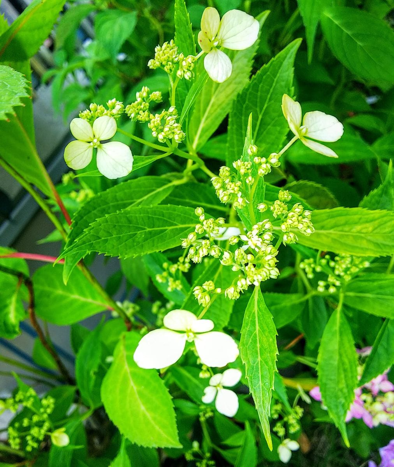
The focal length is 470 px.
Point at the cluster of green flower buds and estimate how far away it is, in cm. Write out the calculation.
Pixel: (102, 111)
Edge pixels: (79, 116), (124, 106)
Apparent size = √((124 − 79)² + (116 − 106)²) = 46 px
Real size ≈ 1.5 cm
Distance = focal length × real size / apparent size = 470 × 1.5 / 46 = 15.3 cm
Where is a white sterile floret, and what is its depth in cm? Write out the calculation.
Pixel: (177, 338)
Edge pixels: (138, 344), (234, 341)
Apparent size = √((234 − 138)² + (344 − 341)²) = 96 px
Real size ≈ 3.0 cm
Distance = focal length × real size / apparent size = 470 × 3.0 / 96 = 14.7 cm
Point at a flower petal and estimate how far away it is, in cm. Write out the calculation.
Pixel: (159, 348)
Edge pixels: (134, 360), (185, 337)
Apparent size = √((185 − 134)² + (360 − 337)²) = 56 px
Real size ≈ 1.7 cm
Distance = focal length × real size / apparent size = 470 × 1.7 / 56 = 14.3 cm
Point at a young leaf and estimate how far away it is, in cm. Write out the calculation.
Pixel: (259, 357)
Edge pixels: (254, 288), (271, 449)
Apparent size = √((271 − 254)² + (449 − 288)²) = 162 px
Real size ≈ 4.8 cm
Distance = focal length × real size / apparent size = 470 × 4.8 / 162 = 13.9 cm
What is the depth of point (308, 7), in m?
0.20
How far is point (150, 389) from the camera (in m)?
0.20
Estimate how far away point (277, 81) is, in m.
0.18
